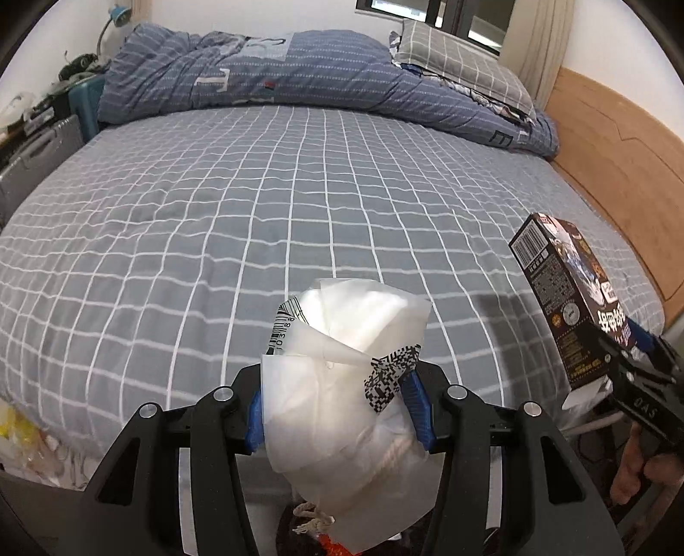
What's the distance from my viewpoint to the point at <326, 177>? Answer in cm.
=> Approximately 41.6 cm.
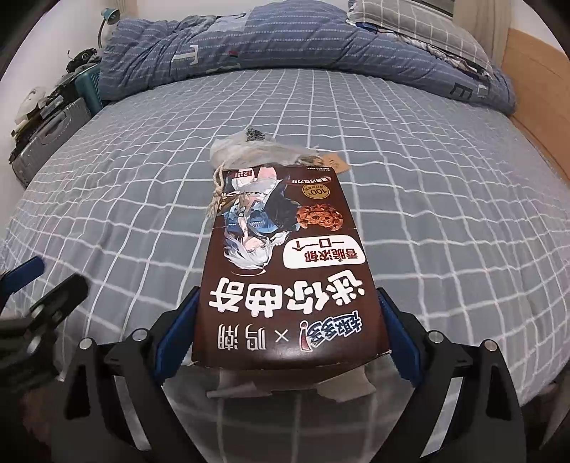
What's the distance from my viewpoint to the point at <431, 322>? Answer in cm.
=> Approximately 13.9 cm.
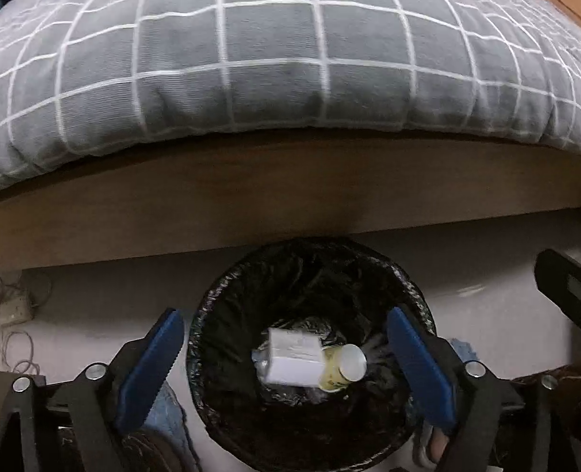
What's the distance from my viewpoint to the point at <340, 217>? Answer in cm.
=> Approximately 30.9 cm.
